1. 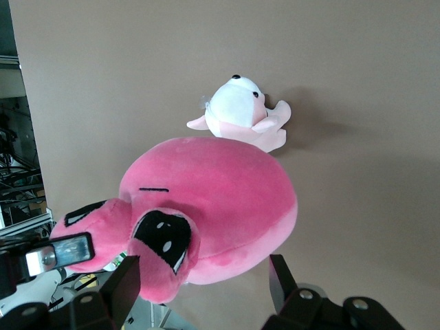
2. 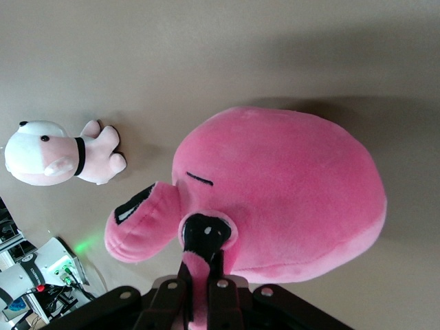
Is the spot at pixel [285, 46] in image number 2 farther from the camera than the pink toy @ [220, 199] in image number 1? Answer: yes
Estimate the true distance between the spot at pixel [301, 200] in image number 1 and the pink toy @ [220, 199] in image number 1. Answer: about 387 mm
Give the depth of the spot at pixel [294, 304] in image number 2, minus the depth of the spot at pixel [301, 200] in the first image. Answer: -467 mm
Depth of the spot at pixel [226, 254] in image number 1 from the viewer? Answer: about 218 mm
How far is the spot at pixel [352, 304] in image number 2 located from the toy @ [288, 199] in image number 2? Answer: about 288 mm
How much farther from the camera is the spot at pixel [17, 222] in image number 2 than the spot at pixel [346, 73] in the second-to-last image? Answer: 1048 mm
